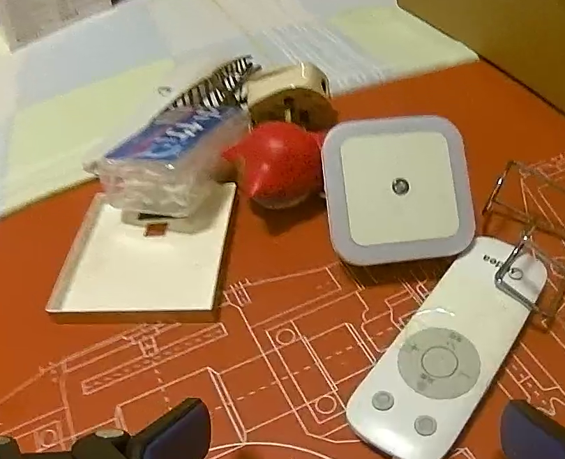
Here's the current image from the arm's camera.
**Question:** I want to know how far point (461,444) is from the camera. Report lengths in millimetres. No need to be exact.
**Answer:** 178 mm.

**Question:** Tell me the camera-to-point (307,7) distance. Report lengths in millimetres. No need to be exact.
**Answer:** 494 mm.

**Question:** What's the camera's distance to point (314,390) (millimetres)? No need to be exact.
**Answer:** 204 mm.

